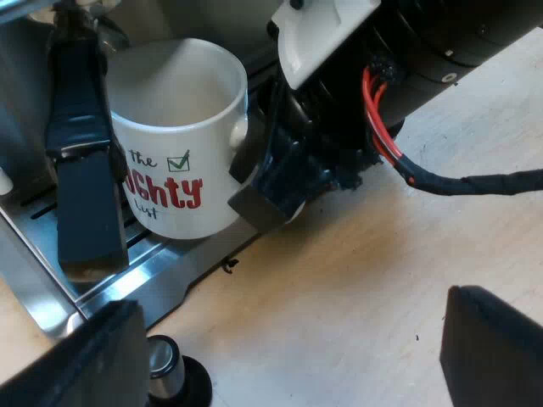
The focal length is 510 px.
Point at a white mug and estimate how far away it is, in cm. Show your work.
Position in the image: (178, 92)
Opposite edges: (173, 41), (188, 239)
Span in pixels = sqrt((188 - 173)^2 + (239 - 41)^2) = 199 px
True span: about 12.2 cm
Distance from the camera = focal length * true span / span in pixels = 510 * 12.2 / 199 = 31.3 cm
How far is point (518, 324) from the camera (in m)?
0.10
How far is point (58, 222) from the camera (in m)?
0.17
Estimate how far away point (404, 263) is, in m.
0.40
